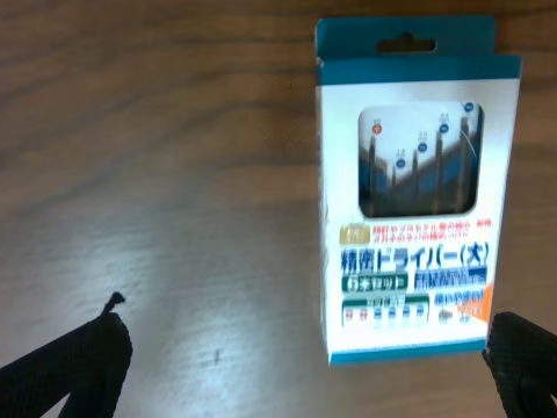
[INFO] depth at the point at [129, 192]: 17 centimetres
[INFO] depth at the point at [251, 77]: 15 centimetres
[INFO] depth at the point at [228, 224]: 17 centimetres
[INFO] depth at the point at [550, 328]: 19 centimetres
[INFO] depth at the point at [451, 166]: 15 centimetres
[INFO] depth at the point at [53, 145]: 16 centimetres
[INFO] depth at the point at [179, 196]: 17 centimetres
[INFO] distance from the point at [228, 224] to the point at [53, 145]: 8 centimetres
